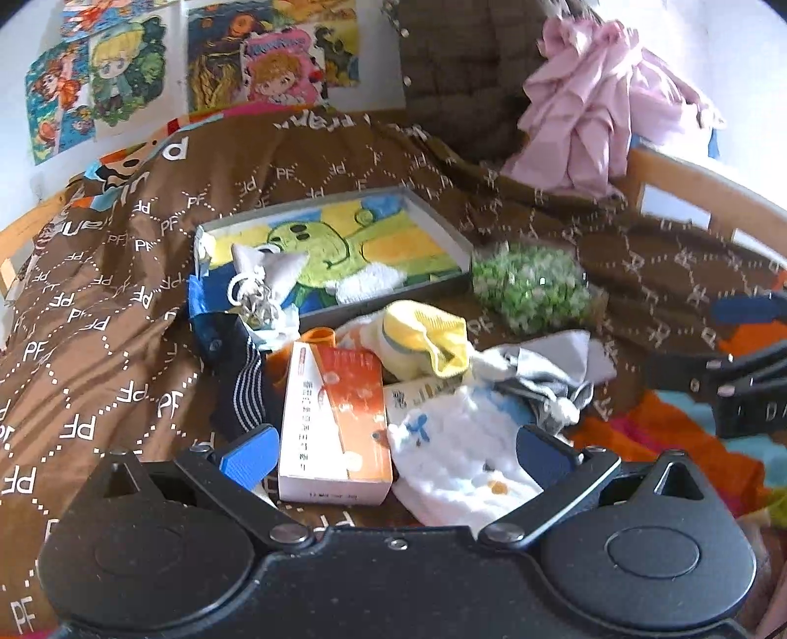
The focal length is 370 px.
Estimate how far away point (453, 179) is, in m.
0.650
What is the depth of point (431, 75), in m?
0.726
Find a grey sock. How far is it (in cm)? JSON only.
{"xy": [536, 368], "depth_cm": 26.7}
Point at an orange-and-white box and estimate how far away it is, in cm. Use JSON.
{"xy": [334, 422], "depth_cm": 25.7}
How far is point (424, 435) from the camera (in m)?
0.259
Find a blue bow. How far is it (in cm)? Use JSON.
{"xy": [418, 427], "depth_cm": 26.4}
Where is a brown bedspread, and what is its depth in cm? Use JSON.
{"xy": [99, 304], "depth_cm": 33.4}
